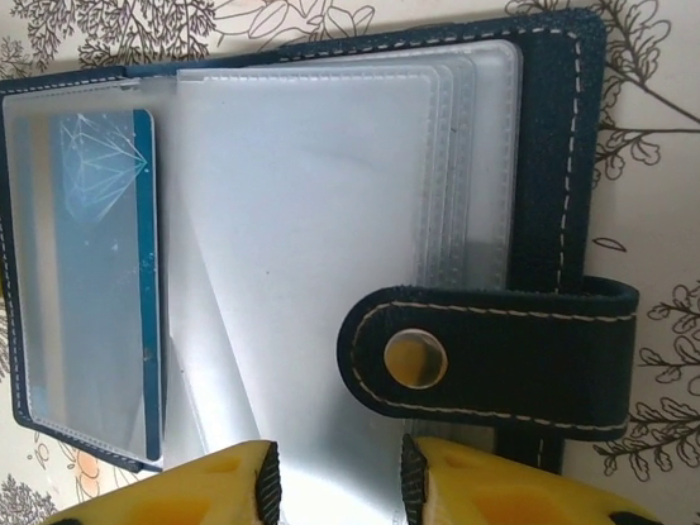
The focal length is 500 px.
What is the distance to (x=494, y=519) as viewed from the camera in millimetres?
71

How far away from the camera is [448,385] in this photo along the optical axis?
0.074 metres

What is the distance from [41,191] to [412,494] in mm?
122

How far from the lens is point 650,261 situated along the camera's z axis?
78mm

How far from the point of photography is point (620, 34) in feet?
0.252

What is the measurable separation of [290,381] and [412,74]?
0.218 feet

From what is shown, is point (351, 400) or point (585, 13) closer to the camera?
point (585, 13)

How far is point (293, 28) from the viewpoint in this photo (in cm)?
10.2

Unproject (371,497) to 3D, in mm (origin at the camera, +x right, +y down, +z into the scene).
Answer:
(4, 50, 103)

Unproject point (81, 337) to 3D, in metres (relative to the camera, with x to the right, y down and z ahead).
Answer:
(-0.074, 0.021, 0.134)

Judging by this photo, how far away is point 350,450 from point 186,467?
38 mm

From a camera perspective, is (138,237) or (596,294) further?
(138,237)

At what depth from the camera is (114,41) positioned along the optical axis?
12.6cm

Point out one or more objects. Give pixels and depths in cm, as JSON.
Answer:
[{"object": "closing strap", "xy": [522, 356], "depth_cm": 7.0}]

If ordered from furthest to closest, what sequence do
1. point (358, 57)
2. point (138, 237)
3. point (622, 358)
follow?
point (138, 237)
point (358, 57)
point (622, 358)

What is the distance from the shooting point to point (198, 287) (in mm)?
114

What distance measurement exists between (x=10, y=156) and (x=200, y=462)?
4.40 inches

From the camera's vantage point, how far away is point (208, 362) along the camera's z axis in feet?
0.380
